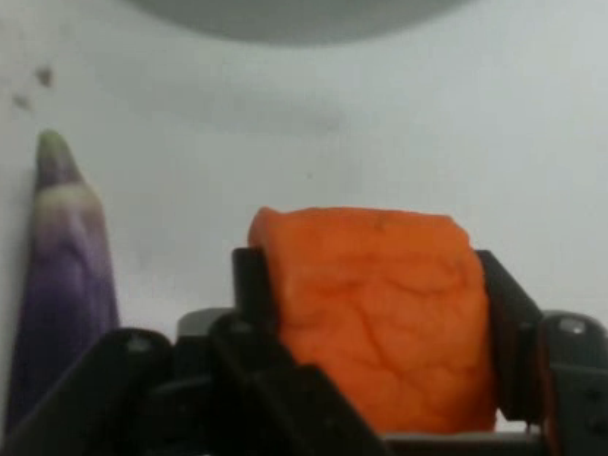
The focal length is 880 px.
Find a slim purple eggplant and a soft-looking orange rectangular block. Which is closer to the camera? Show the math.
Slim purple eggplant: pixel (67, 306), depth ≈ 24.6 cm
Soft-looking orange rectangular block: pixel (379, 288), depth ≈ 15.3 cm
Depths: 15.3 < 24.6
Closer: soft-looking orange rectangular block
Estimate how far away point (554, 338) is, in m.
0.13
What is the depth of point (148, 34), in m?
0.29
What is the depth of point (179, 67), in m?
0.29
